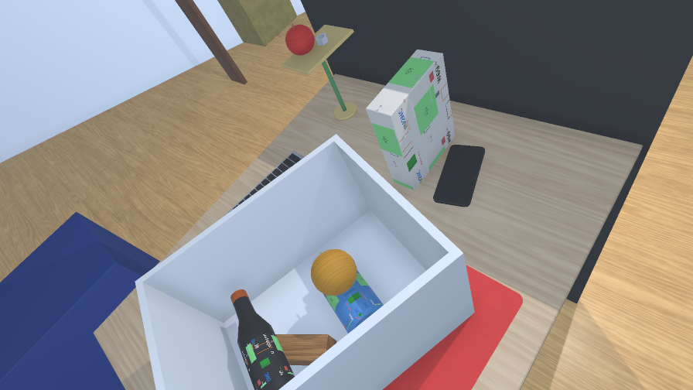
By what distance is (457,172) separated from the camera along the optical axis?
747 mm

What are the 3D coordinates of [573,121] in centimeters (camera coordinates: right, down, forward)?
(44.3, -14.4, 71.0)

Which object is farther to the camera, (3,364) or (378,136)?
(3,364)

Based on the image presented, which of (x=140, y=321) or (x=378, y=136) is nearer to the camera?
(x=378, y=136)

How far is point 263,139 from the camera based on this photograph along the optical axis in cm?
245.1

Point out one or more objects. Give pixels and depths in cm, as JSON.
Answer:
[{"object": "phone", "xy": [459, 176], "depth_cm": 74.1}, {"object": "box", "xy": [414, 118], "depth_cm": 65.7}, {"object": "bottle", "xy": [260, 347], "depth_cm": 56.5}, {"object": "block", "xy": [305, 347], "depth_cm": 60.3}]

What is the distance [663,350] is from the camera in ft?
3.76

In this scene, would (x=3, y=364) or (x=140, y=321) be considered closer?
(x=140, y=321)

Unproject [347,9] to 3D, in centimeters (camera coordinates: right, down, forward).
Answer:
(0.3, -43.8, 86.0)

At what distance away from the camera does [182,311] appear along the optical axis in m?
0.62

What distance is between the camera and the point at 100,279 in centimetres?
128.2

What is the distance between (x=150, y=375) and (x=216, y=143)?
2.09m

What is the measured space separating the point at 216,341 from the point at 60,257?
1176 mm

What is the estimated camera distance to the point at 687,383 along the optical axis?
1083 millimetres

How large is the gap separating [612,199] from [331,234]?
508 mm

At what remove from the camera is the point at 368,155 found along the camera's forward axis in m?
0.87

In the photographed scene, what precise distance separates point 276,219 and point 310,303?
18.1cm

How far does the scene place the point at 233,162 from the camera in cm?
241.3
